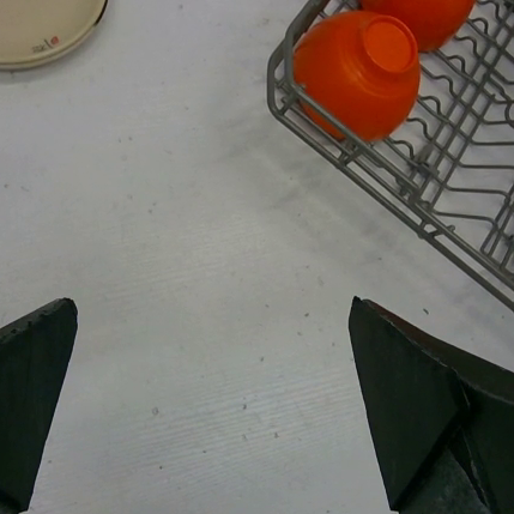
If the robot shifts sideways to the camera's right, does it go toward or away from the beige plate @ (1, 14)?
Answer: Away from
Turning the image 90 degrees counterclockwise, in which half would the dish rack @ (494, 170) land, top or bottom?
Answer: Top
For a person standing where the camera is and facing the same way, which hand, left or right, is nearer to the dish rack @ (494, 170)?
Answer: Right
